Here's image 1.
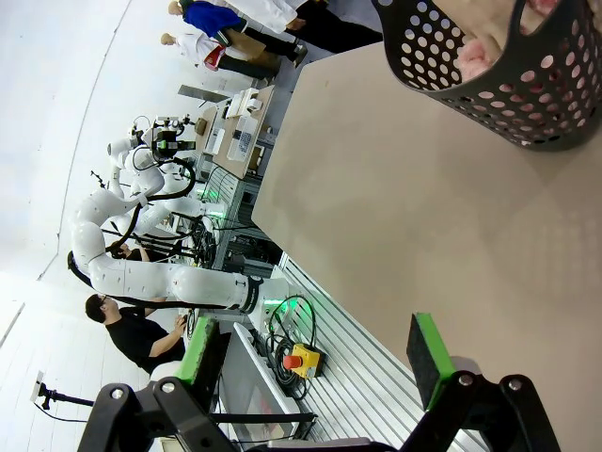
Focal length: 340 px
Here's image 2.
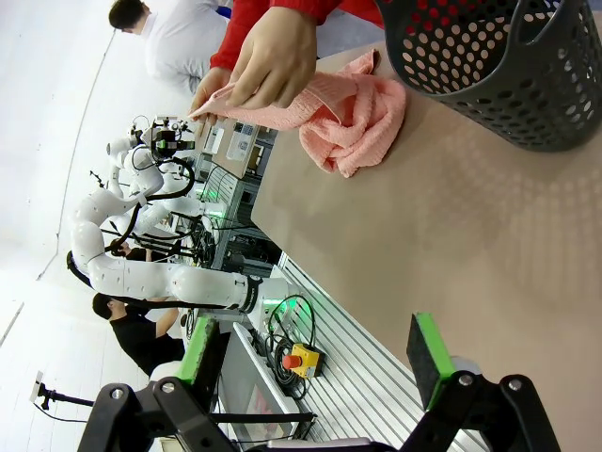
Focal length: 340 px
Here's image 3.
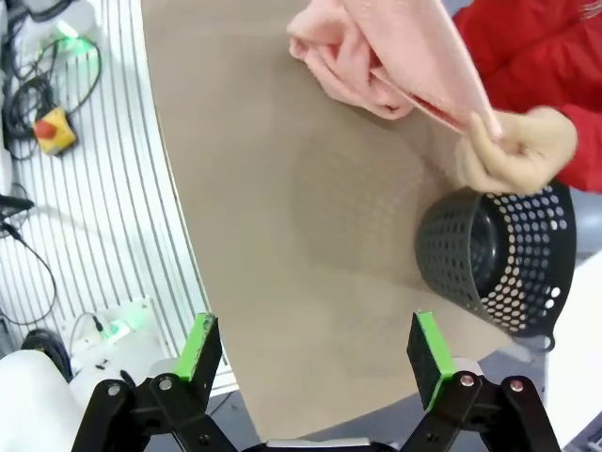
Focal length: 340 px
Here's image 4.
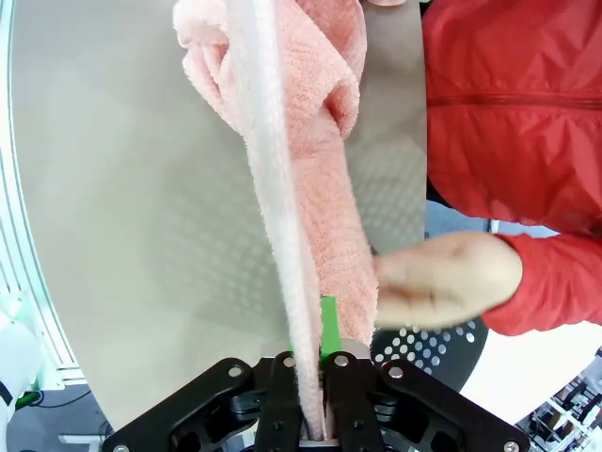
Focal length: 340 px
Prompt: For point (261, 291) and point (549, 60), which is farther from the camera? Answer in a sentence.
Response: Between point (261, 291) and point (549, 60), the more distant from the lens is point (261, 291).

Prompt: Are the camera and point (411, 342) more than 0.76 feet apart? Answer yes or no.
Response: yes

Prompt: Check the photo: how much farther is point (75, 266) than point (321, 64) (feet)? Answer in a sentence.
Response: The front-to-back separation from point (321, 64) back to point (75, 266) is 0.5 feet.

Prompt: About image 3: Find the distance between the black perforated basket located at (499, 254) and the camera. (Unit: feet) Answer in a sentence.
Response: The scene depth at the black perforated basket located at (499, 254) is 1.9 feet.

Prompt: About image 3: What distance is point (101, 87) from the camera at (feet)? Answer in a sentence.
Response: Point (101, 87) has a depth from the camera of 2.0 feet.

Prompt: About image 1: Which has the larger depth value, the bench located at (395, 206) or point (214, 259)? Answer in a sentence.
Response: Looking at the bench located at (395, 206) and point (214, 259), the one further back is point (214, 259).

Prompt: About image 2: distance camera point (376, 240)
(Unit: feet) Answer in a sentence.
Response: Along the camera's viewing axis, point (376, 240) is 2.0 feet out.

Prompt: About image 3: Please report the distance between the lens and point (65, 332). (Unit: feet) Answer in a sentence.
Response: In camera coordinates, point (65, 332) has a depth of 1.9 feet.

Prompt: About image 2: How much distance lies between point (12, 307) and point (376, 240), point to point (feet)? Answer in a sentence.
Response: Between point (12, 307) and point (376, 240), the distance is 12.0 feet.

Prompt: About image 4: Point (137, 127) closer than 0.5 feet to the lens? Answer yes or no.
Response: no

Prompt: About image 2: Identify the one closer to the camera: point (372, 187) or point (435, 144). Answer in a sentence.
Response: Weighing point (372, 187) against point (435, 144) for camera distance, the nearer is point (435, 144).

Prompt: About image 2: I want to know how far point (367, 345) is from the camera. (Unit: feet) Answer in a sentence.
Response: Point (367, 345) appears at a camera distance of 2.5 feet.

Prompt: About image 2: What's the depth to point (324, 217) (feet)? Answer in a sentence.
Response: The scene depth at point (324, 217) is 2.6 feet.

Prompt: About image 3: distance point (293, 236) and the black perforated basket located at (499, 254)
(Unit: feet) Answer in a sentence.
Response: The distance of point (293, 236) from the black perforated basket located at (499, 254) is about 1.3 feet.

